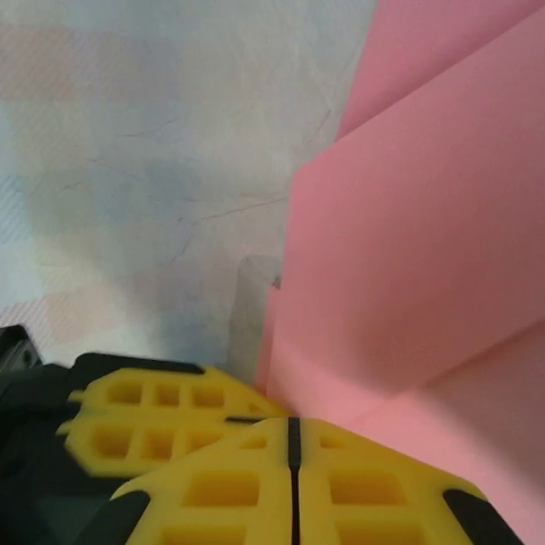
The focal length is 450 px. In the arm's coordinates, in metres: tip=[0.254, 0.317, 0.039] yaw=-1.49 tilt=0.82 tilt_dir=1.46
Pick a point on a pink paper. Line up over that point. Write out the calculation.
Pink paper: at (499, 199)
Spot straight below the gripper: (376, 388)
Gap right in the image: about 0.024 m
Gap up in the image: about 0.050 m
Image right, in the arm's axes = (cos(yaw), sin(yaw)) = (cos(-1.49), sin(-1.49)) = (0.081, -0.997)
Image up, in the arm's axes = (-sin(yaw), cos(yaw)) = (0.997, 0.081)
Move = gap right * image right + gap up * image up = 0.024 * (0.081, -0.997) + 0.050 * (0.997, 0.081) = (0.052, -0.020) m
New position = tip + move = (0.254, 0.317) + (0.052, -0.020) = (0.306, 0.297) m
Distance to move = sqrt(0.052^2 + (-0.020)^2) = 0.056 m
Lined up already (within 0.02 m)? 0.056 >= 0.02, so no
